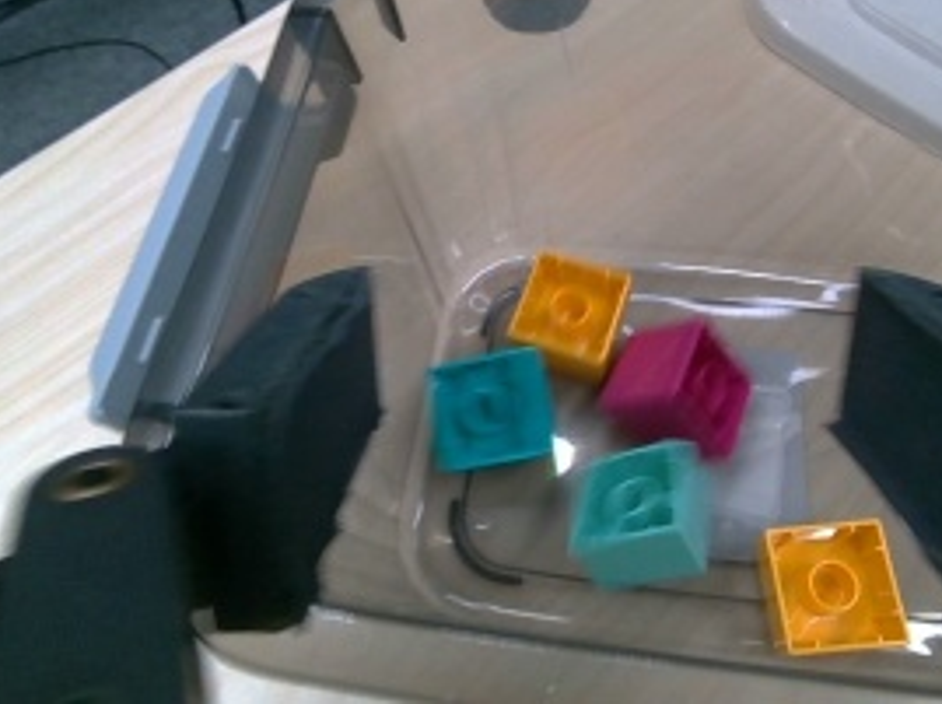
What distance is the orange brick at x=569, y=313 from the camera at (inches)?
~9.7 in
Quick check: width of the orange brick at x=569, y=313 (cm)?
~3.3 cm
